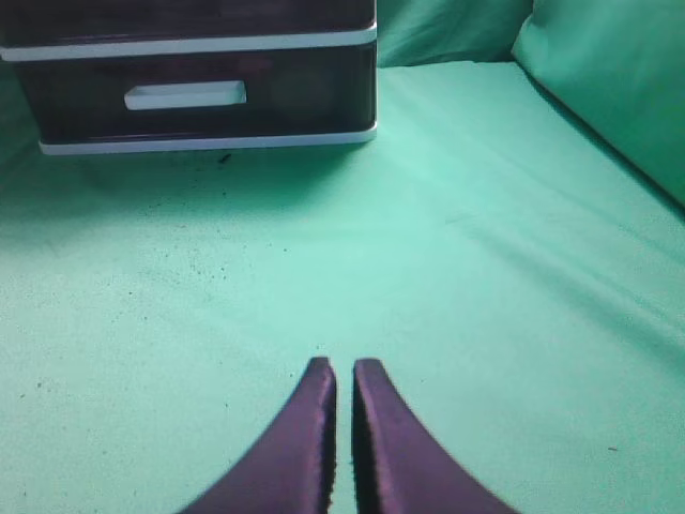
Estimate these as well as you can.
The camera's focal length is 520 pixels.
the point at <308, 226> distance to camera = 39.6 centimetres
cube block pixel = not in the image
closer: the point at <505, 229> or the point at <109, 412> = the point at <109, 412>
